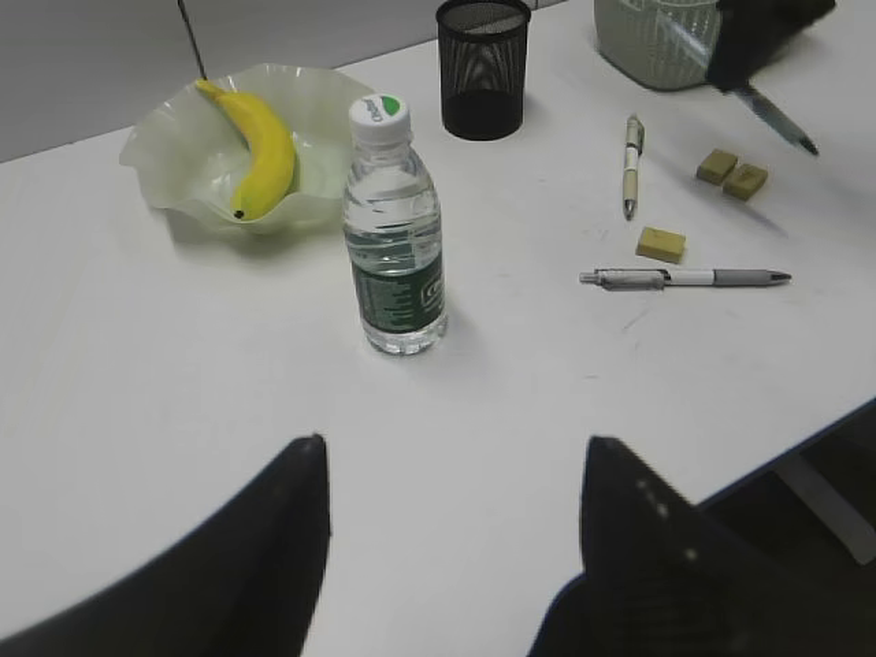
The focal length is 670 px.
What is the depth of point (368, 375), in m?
0.44
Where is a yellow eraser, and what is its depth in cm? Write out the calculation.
Pixel: (661, 245)
Edge pixels: (640, 240), (684, 250)
Size in pixels = sqrt((684 - 640)^2 + (250 - 240)^2) = 45 px
Actual size ≈ 3.2 cm
Distance from the camera = focal length * actual size / size in pixels = 670 * 3.2 / 45 = 47.6 cm
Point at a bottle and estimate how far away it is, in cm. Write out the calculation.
Pixel: (390, 199)
Edge pixels: (346, 227), (440, 221)
Size in pixels = sqrt((440 - 346)^2 + (227 - 221)^2) = 94 px
Actual size ≈ 5.4 cm
Distance from the camera = focal length * actual size / size in pixels = 670 * 5.4 / 94 = 38.5 cm
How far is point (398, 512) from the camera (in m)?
0.38
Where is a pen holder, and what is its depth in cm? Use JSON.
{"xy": [634, 41], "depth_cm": 65.2}
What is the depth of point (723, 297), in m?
0.47
